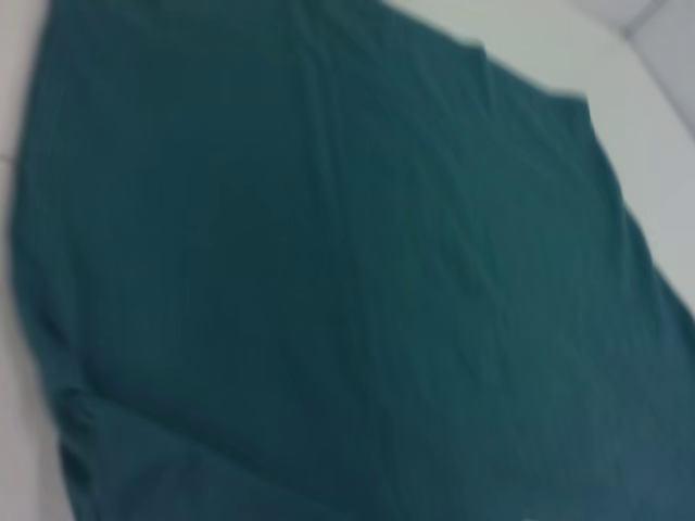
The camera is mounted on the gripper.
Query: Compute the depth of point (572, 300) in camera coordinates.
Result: 47.0 centimetres
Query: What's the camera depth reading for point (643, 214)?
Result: 64.2 centimetres
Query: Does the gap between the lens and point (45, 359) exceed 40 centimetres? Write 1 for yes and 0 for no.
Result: 0
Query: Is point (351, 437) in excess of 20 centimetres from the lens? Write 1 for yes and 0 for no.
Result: 1
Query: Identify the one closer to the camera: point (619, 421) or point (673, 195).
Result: Point (619, 421)
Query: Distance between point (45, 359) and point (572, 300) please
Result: 35.5 centimetres
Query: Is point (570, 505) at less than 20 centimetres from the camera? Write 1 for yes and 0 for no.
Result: 0
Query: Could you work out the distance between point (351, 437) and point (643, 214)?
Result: 46.9 centimetres
